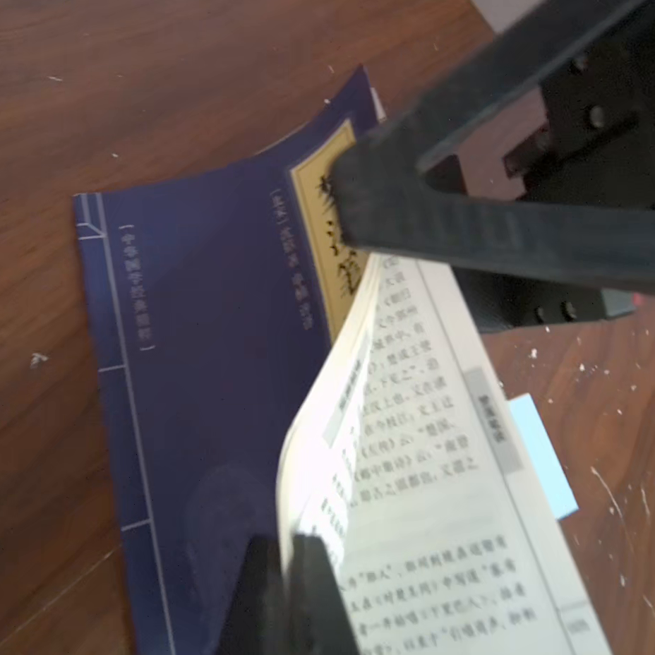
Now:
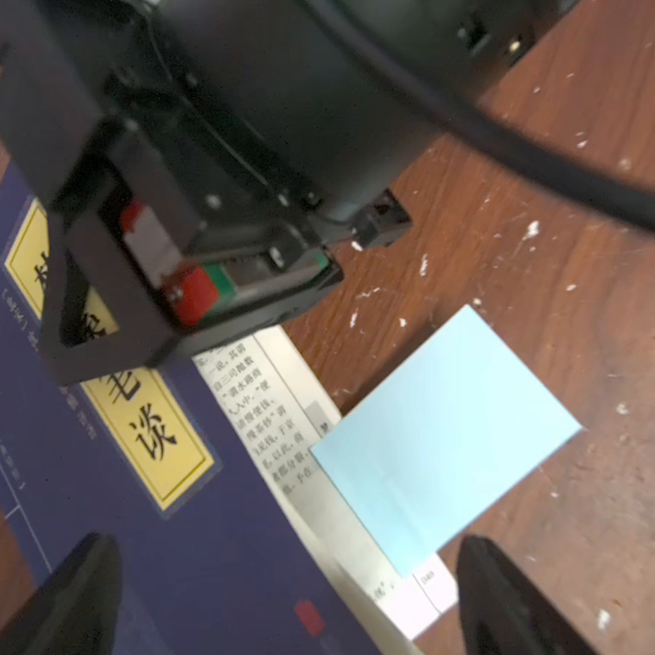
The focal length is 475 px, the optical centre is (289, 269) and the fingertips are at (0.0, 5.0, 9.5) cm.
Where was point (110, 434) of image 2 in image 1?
[328, 333]
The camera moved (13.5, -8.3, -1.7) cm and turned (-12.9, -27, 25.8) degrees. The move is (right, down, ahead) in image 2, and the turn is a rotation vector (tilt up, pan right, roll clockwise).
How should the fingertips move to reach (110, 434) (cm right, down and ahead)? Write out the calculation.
Match in image 1: (328, 333)
Lens distortion: small
With the camera's turn undone = (328, 333) rotated by (12.9, 27, -25.8) degrees = (579, 144)
Parallax in x = 579 − 110 = 469 px
Pixels from centre = 579 − 289 = 290 px
Depth = (focal length × move right − pixels from centre × move ahead) ÷ parallax = (475 × 13.5 − 290 × (-1.7)) ÷ 469 = (6412.5 − (-493)) ÷ 469 = 6905.5 ÷ 469 = 14.7 cm
Right of the camera ≈ -5.5 cm
Down from the camera ≈ 4.8 cm
From the fingertips = (right, down, depth) − fingertips = (-5.5, 4.8, 14.7) − (0.0, 5.0, 9.5) = (-5.5, -0.2, 5.2) cm
Is that point where the fingertips would close? no
